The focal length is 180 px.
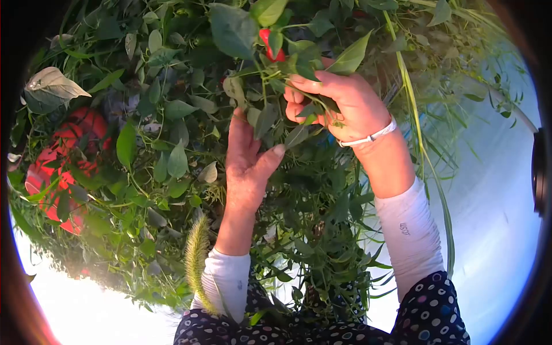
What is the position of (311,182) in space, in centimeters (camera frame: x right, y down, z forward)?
(6.7, 1.6, 33.9)

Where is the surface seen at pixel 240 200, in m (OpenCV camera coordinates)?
(-0.045, 0.034, 0.214)

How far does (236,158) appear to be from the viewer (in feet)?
0.708

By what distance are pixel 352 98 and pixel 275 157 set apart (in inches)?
4.45

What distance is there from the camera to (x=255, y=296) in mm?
324

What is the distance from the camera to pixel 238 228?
224 mm

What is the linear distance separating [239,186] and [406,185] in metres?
0.199

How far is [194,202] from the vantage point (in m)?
0.235

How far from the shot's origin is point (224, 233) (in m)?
0.232

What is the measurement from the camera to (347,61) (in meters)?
0.124

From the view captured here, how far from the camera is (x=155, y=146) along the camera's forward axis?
19.2 cm

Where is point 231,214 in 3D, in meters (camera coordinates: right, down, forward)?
(-0.061, 0.054, 0.225)

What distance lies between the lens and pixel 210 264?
0.231 meters

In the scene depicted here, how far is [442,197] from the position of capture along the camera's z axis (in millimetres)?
137

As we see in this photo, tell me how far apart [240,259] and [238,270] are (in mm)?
21
